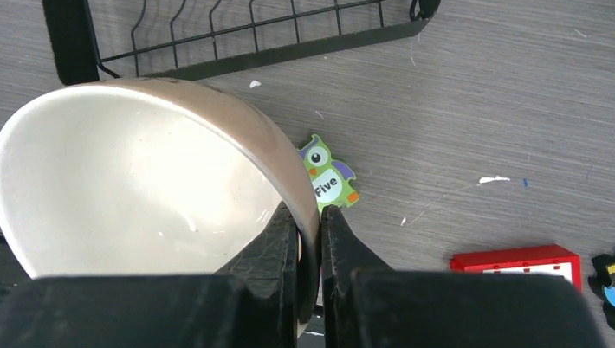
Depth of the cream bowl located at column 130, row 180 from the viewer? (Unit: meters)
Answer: 0.164 meters
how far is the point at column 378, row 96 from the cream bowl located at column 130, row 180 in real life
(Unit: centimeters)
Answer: 23.1 centimeters
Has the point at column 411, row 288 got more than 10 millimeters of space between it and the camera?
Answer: Yes
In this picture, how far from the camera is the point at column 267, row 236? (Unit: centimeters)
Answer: 10.6 centimeters
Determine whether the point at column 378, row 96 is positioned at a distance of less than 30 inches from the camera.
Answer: Yes
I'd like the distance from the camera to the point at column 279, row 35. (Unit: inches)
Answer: 13.0 inches
